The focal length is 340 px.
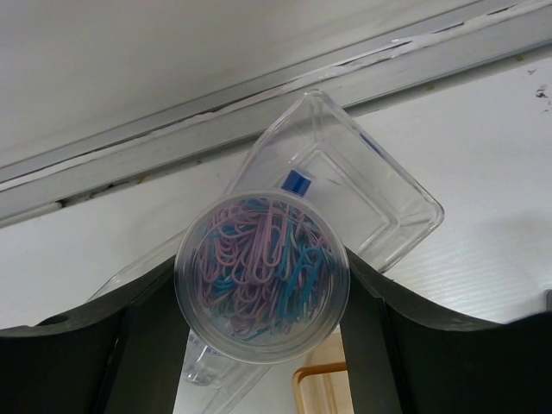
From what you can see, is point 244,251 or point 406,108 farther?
point 406,108

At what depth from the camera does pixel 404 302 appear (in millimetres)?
84

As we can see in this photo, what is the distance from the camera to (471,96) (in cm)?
20.4

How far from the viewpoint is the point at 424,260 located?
7.76 inches

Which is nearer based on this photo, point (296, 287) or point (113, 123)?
point (296, 287)

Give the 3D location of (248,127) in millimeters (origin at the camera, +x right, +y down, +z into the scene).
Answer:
(-19, -54, 225)

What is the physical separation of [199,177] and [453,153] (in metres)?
0.16

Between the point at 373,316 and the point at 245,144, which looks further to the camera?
the point at 245,144

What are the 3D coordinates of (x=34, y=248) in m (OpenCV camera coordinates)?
(-0.173, 0.028, 0.240)

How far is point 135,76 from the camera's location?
21.4 cm

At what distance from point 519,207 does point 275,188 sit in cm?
14.2

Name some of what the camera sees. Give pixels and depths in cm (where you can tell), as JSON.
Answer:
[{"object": "clip tub", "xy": [260, 276], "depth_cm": 11.8}, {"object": "clear box", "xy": [384, 203]}]

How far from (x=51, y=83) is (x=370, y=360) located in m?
0.23

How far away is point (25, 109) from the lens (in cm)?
21.3

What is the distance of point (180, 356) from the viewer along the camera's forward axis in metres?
0.12

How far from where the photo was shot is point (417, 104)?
0.21 meters

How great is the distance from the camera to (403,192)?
0.20m

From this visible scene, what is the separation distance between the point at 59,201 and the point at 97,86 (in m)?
0.09
